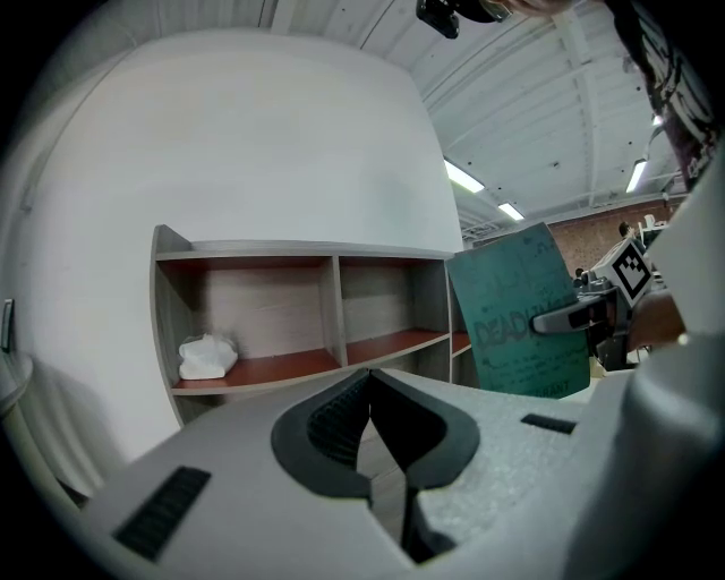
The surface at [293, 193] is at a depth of 38.4 centimetres.
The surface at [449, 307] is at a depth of 43.8 centimetres.
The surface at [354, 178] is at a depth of 46.8 centimetres.
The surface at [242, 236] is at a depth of 32.7 centimetres.
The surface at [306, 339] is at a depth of 38.6 centimetres.
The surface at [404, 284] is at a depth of 53.5 centimetres.
